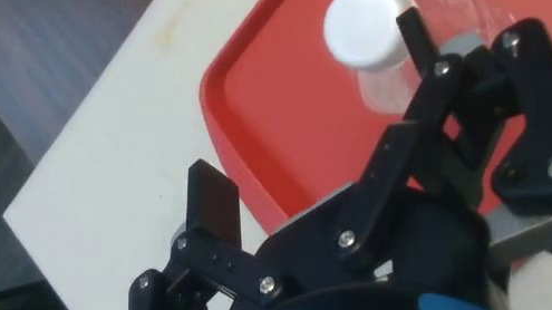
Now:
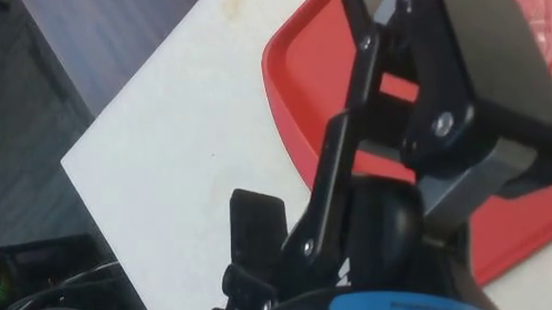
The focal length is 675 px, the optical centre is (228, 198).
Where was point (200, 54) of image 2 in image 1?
[135, 90]
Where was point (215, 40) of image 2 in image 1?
[150, 75]
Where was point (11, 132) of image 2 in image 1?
out of view
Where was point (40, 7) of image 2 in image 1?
out of view
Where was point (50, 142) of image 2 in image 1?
[14, 185]
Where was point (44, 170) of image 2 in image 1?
hidden
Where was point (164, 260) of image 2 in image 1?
out of view
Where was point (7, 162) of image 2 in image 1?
out of view
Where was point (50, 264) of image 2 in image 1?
out of view
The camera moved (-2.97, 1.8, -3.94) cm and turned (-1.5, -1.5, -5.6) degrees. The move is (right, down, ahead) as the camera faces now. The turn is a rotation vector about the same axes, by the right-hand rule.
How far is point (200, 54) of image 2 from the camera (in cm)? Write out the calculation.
In image 1: (135, 90)
Lens distortion: small
Without the rotation = (135, 90) rotated by (1.5, 1.5, 5.6) degrees = (164, 64)
Shift in x = 164 - 200 = -36 px
Pixels from centre = 164 - 228 = -64 px
Depth = (focal length · move right - pixels from centre · move ahead) / shift = (675 · (-2.97) - (-64) · (-3.94)) / (-36) = (-2004.75 - 252.16) / (-36) = -2256.91 / (-36) = 62.7 cm
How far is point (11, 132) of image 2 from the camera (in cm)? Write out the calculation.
In image 1: out of view, so can't triangulate
Depth ≈ 197.6 cm
